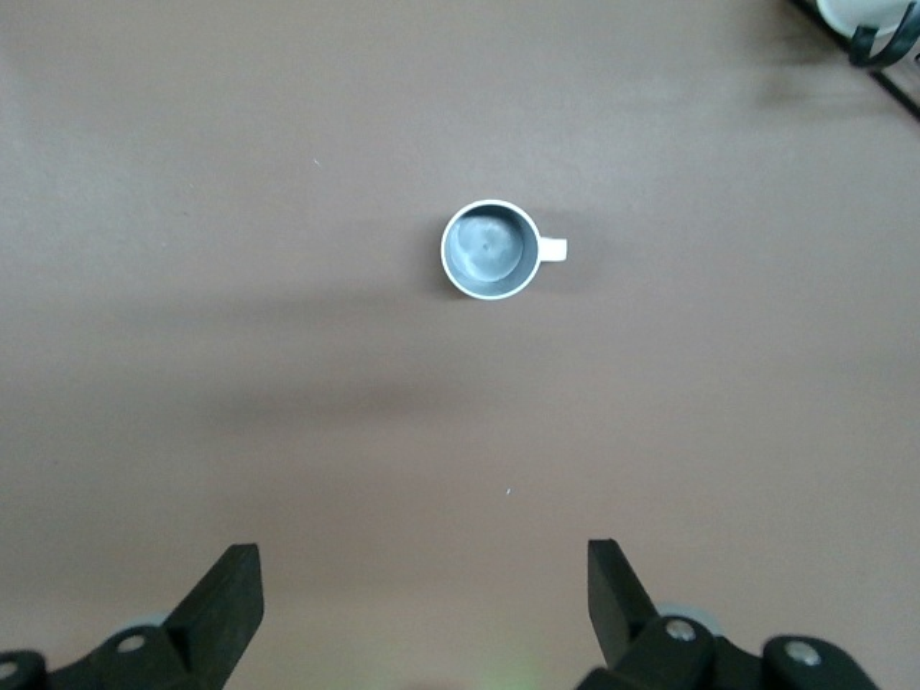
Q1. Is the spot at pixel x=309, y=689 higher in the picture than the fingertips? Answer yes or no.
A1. no

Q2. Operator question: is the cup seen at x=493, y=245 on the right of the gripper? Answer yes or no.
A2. yes

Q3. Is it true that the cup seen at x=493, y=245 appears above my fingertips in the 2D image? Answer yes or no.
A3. yes

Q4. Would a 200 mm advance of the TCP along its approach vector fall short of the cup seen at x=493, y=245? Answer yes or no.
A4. yes

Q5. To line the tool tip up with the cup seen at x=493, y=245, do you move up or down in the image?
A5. up

